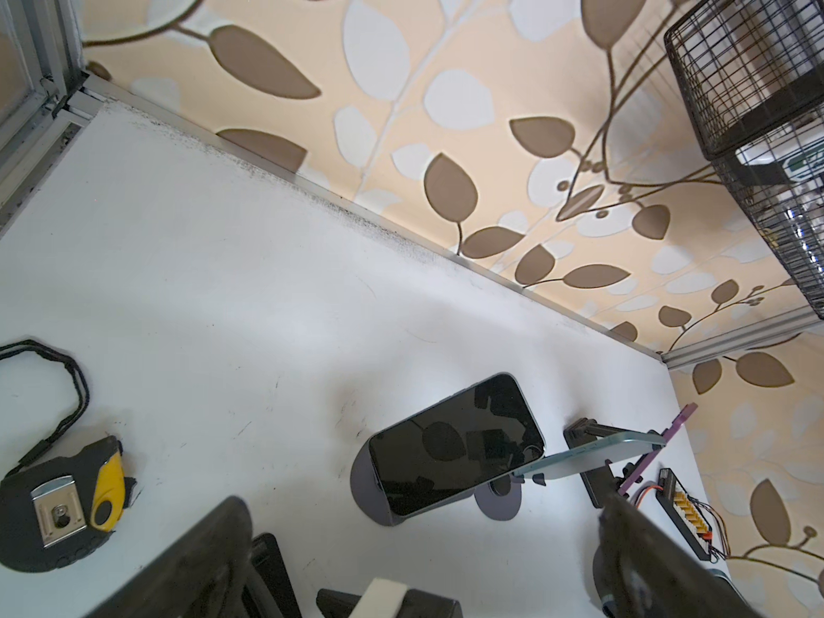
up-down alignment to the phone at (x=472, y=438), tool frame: 5 inches down.
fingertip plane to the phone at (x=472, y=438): 6 inches.
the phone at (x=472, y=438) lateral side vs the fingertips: Right.
